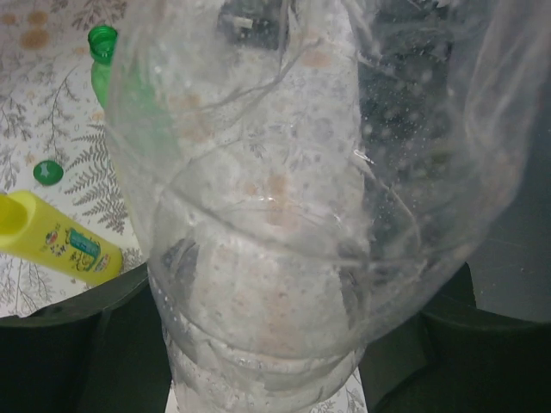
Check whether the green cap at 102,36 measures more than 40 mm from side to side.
No.
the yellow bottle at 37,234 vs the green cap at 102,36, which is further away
The green cap.
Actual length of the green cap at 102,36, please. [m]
0.032 m.
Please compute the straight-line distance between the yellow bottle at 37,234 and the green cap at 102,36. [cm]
17.9 cm.
